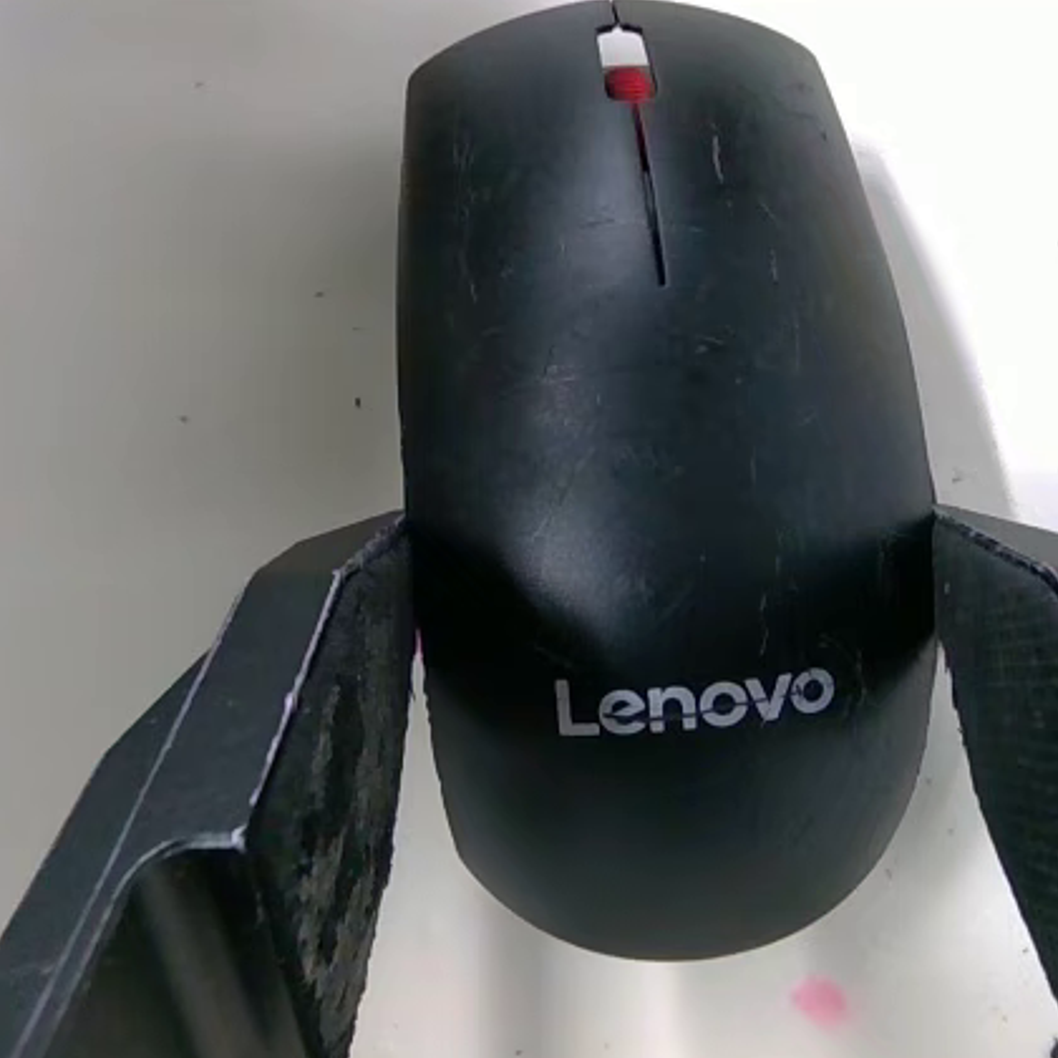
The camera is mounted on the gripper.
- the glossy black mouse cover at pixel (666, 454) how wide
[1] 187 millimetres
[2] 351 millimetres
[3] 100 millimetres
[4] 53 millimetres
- 4
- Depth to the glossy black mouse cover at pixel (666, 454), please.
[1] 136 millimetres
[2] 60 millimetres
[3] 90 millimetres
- 3
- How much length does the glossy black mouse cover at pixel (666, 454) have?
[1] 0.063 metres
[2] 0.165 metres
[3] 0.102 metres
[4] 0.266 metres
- 3
